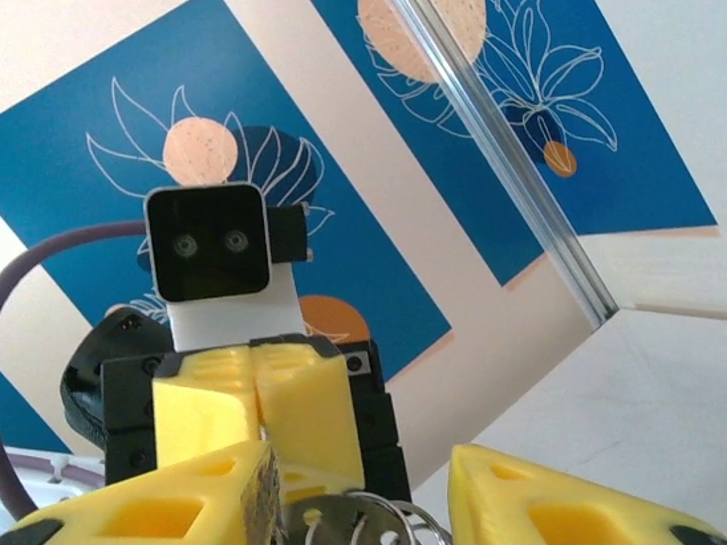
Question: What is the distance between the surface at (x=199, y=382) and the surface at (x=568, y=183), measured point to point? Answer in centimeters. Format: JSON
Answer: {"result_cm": 76.6}

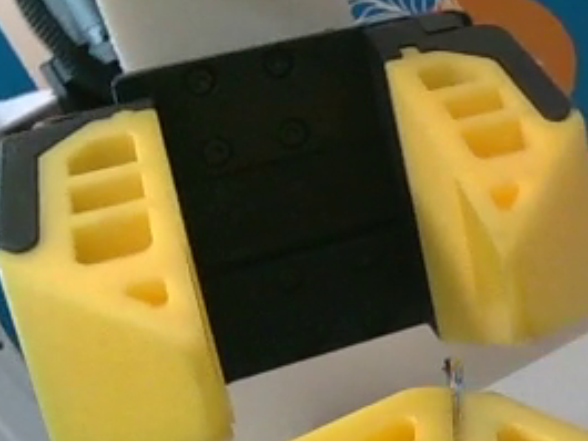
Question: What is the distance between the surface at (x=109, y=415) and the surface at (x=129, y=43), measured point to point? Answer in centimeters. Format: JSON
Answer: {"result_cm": 8.5}

